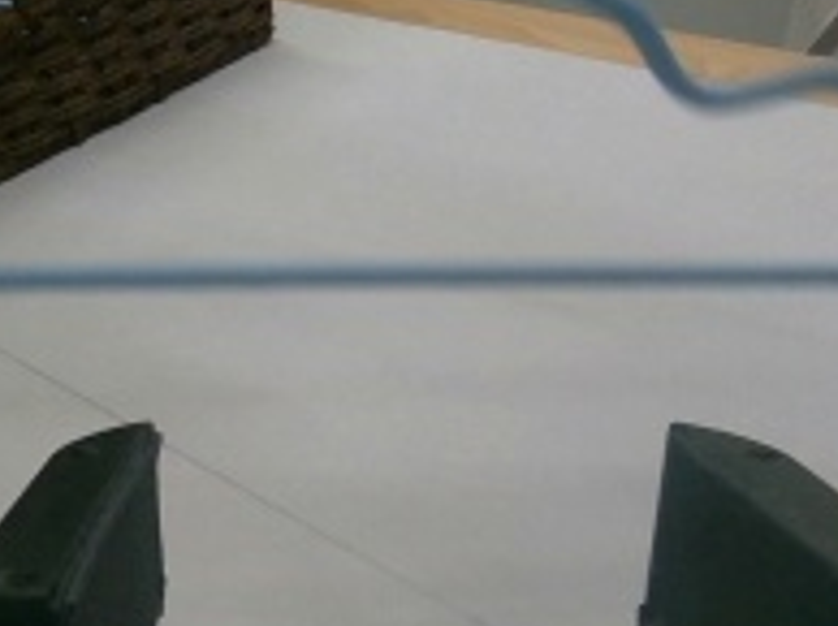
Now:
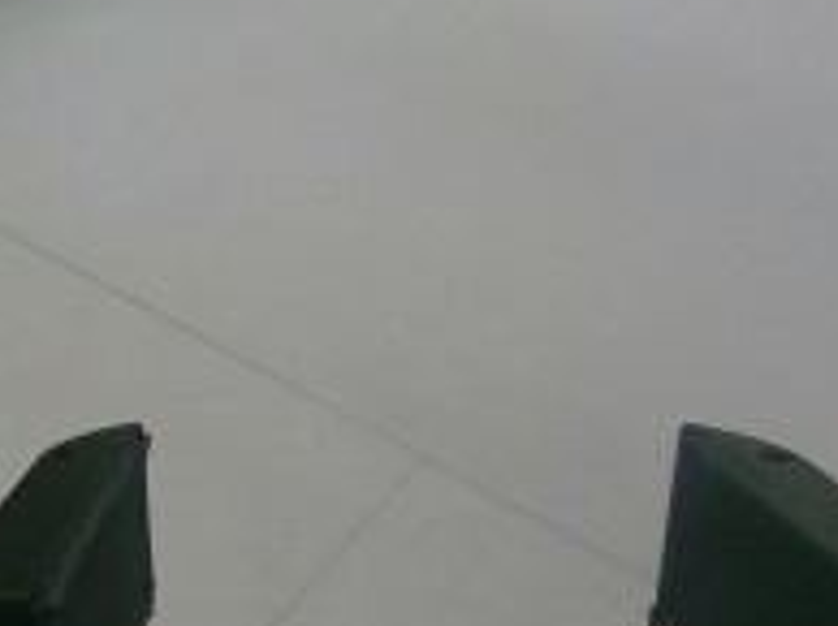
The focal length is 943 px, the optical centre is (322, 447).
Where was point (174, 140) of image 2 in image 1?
[243, 320]
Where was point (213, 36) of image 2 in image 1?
[275, 224]
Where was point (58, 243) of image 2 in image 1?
[141, 415]
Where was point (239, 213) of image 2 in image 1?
[302, 389]
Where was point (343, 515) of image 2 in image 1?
out of view
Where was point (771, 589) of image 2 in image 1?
on the gripper
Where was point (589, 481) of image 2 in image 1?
out of view
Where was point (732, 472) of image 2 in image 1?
on the gripper
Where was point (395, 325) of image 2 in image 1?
[445, 495]
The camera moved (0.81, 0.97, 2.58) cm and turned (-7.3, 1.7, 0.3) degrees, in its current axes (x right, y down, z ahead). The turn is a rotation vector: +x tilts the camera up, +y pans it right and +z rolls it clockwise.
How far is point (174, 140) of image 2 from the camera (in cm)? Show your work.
Same point in image 1: (243, 320)
Lens distortion: small
With the camera's turn undone = (243, 320) rotated by (7.3, -1.7, -0.3) degrees = (211, 195)
Parallax in y = 195 − 140 = 55 px
Pixels from centre = 195 − 447 = -252 px
Depth = (focal length × move down − pixels from centre × move ahead) ÷ parallax = (943 × 0.97 − (-252) × 2.58) ÷ 55 = (914.71 − (-650.16)) ÷ 55 = 1564.87 ÷ 55 = 28.5 cm
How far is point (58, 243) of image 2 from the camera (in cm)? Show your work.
Same point in image 1: (141, 415)
Lens distortion: small
With the camera's turn undone = (141, 415) rotated by (7.3, -1.7, -0.3) degrees = (109, 294)
Parallax in x = 109 − 58 = 51 px
Pixels from centre = 109 − 322 = -213 px
Depth = (focal length × move right − pixels from centre × move ahead) ÷ parallax = (943 × 0.81 − (-213) × 2.58) ÷ 51 = (763.83 − (-549.54)) ÷ 51 = 1313.37 ÷ 51 = 25.8 cm
